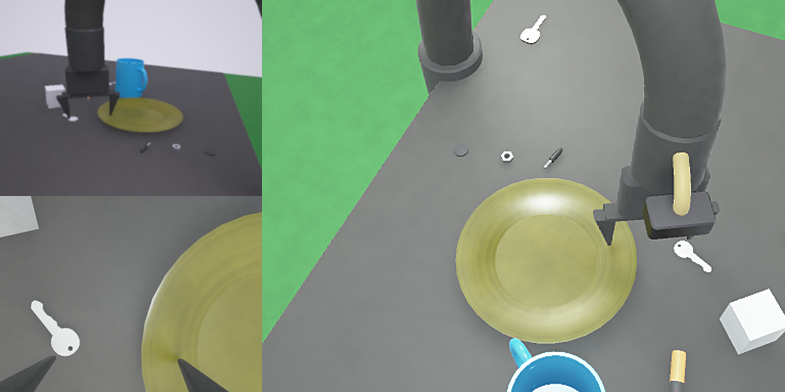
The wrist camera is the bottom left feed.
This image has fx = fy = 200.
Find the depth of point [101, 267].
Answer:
Around 15.2 cm.
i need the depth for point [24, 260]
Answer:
Around 15.0 cm.
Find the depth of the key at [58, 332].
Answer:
Around 14.9 cm.
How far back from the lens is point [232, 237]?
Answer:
Around 14.1 cm.
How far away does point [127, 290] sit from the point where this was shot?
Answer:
Around 15.3 cm.
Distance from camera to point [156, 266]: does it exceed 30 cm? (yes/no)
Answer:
No.
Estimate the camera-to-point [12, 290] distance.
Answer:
Around 15.0 cm.
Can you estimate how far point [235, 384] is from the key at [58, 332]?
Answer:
Around 14.2 cm.
